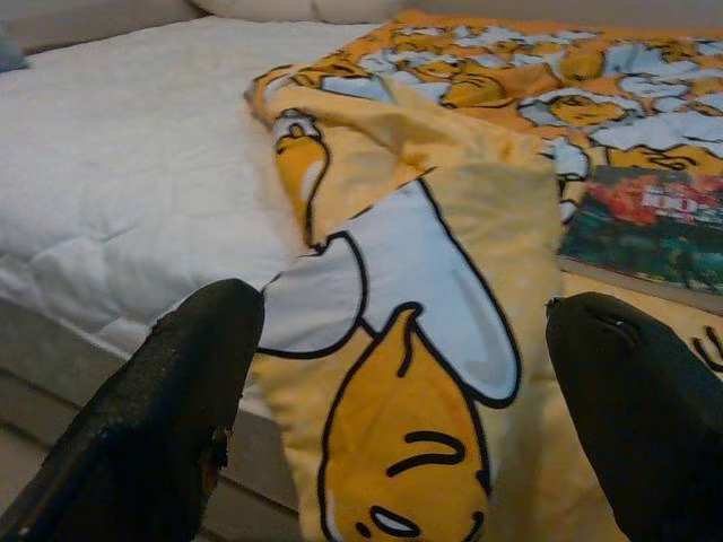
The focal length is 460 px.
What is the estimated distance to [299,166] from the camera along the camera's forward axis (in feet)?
1.471

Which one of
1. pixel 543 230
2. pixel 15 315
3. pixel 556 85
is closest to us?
pixel 543 230

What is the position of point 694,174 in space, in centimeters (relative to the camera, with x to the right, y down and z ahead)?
(34.1, -10.1, 47.8)

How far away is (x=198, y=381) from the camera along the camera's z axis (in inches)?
2.72

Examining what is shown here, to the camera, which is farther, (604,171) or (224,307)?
(604,171)

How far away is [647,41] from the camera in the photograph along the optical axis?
102.3 cm

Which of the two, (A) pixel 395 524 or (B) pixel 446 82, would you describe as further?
(B) pixel 446 82

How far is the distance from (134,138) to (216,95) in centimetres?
19.8

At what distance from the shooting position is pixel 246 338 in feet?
0.307

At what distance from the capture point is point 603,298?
89 mm

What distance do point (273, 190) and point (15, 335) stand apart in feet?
1.357

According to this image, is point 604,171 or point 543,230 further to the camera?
point 604,171

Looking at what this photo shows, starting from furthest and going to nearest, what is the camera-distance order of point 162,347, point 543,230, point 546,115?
point 546,115 → point 543,230 → point 162,347

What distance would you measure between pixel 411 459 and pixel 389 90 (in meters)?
0.471

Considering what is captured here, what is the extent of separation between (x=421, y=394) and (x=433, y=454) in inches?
1.41

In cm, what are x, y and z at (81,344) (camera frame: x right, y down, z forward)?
(-33.2, 8.6, 53.4)

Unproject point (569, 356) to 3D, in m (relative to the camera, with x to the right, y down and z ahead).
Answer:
(0.041, 0.017, 0.092)

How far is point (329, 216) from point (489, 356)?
0.591 ft

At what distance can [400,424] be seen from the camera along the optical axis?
0.289m

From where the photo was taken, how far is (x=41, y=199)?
559 millimetres

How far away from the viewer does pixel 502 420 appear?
0.931 feet

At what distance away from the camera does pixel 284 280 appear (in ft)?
1.186

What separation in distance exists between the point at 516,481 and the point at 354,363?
14.2 centimetres
